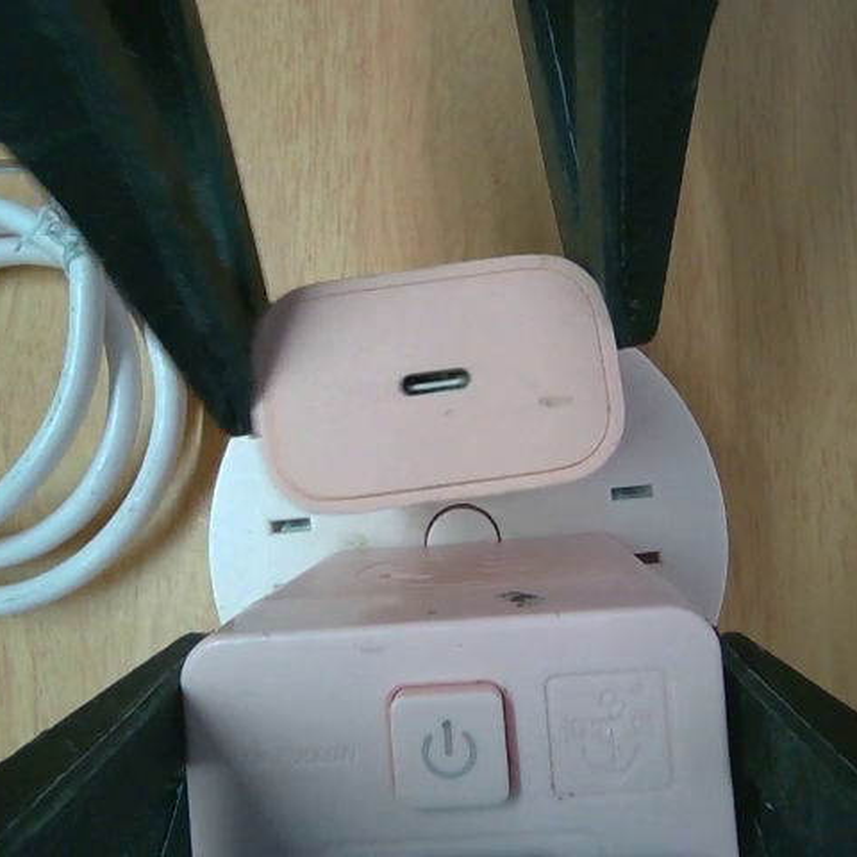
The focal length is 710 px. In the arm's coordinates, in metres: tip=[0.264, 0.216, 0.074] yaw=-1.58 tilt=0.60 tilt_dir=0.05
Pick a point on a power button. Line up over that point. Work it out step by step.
Power button: at (449, 727)
Going straight down, the gripper lands at: (461, 672)
Error right in the picture ≈ 0.000 m
Error up in the picture ≈ -0.001 m
Picture right, in the arm's axes = (cos(yaw), sin(yaw)) = (cos(-1.58), sin(-1.58)) = (-0.009, -1.000)
Picture up, in the arm's axes = (-sin(yaw), cos(yaw)) = (1.000, -0.009)
Move = error right × picture right + error up × picture up = 0.000 × (-0.009, -1.000) + (-0.001) × (1.000, -0.009) = (-0.001, 0.000) m
New position = tip + move = (0.264, 0.216) + (-0.001, 0.000) = (0.263, 0.216) m
Length of the move = √((-0.001)² + 0.000²) = 0.001 m
Lined up already (within 0.02 m)? 0.001 < 0.02, so yes
